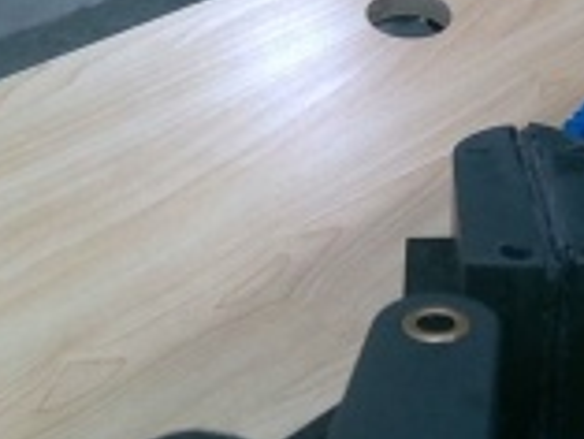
Question: Out of the point at (x=5, y=377) and the point at (x=559, y=1), which is closer in?
Answer: the point at (x=5, y=377)

Question: Which has the larger distance to the camera, the point at (x=172, y=206) or the point at (x=411, y=13)?
Answer: the point at (x=411, y=13)

Question: From where this photo was taken, how far away is the point at (x=396, y=414) in inches?
Answer: 2.4 inches

